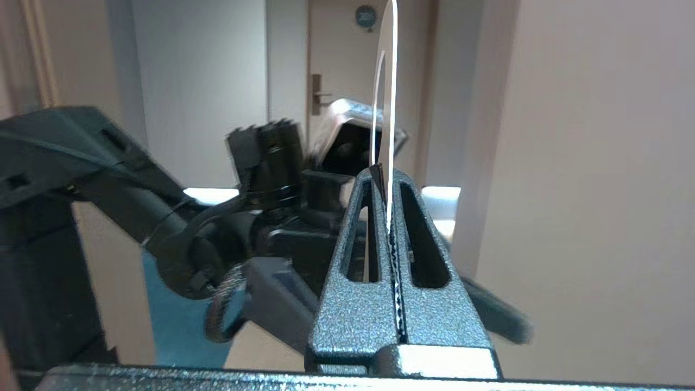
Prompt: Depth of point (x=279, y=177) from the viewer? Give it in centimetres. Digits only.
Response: 24.4

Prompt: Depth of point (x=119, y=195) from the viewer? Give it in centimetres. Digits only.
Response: 26.5

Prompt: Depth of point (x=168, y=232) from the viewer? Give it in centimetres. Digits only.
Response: 25.8

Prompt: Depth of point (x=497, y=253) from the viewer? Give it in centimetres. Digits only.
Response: 70.8

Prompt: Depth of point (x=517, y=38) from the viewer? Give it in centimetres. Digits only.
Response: 63.9

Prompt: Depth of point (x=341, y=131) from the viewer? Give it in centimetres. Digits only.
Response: 21.4

